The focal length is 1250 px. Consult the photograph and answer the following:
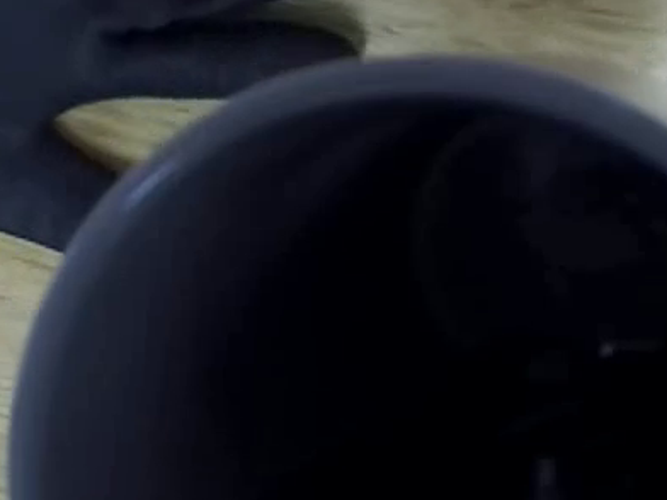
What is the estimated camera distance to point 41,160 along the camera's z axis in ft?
1.151

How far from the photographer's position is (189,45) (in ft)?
1.065

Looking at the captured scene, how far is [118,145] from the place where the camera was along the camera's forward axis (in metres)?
0.357

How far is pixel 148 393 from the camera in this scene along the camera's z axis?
0.161m

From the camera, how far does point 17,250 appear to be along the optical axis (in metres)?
0.376

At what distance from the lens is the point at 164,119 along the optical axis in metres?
0.351
